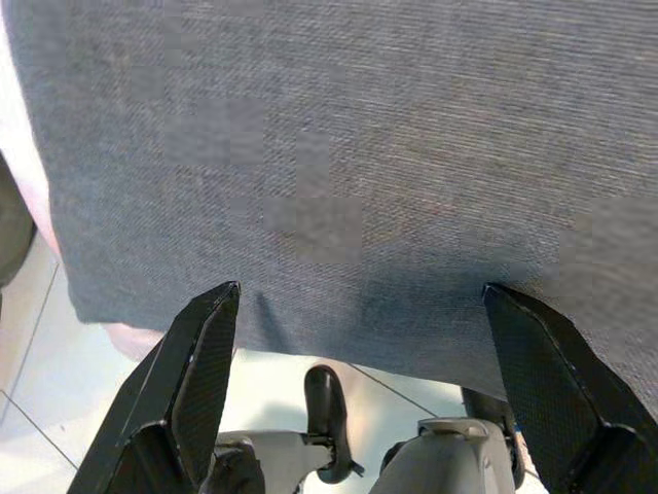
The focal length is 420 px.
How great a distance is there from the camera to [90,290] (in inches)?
6.72

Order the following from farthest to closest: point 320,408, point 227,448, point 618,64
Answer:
point 320,408 > point 227,448 > point 618,64

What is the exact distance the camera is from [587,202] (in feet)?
0.31

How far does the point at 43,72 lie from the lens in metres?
0.13

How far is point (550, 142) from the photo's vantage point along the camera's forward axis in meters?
0.09

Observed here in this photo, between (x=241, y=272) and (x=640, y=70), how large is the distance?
0.369 ft

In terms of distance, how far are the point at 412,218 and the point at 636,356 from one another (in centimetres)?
6.5

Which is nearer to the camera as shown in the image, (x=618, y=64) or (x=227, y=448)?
(x=618, y=64)

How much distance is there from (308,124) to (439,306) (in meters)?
0.06

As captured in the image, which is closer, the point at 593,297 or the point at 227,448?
the point at 593,297

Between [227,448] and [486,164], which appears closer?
[486,164]

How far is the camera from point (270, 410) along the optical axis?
71.3 cm

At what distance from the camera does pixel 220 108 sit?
0.352 ft

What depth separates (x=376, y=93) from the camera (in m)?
0.09

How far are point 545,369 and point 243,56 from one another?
9.6 cm

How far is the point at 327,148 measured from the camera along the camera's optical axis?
0.10 metres

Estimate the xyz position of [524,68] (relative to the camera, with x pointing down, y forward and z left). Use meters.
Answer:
(-0.036, 0.085, -0.041)

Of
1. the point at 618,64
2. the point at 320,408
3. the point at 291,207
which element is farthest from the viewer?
the point at 320,408

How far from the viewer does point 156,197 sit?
0.13 m

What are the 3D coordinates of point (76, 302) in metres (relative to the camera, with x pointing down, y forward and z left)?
(0.026, 0.180, 0.109)

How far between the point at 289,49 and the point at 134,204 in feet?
0.25

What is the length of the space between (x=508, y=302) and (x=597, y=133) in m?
0.04

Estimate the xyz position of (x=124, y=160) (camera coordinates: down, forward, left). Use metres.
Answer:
(-0.025, 0.129, 0.063)
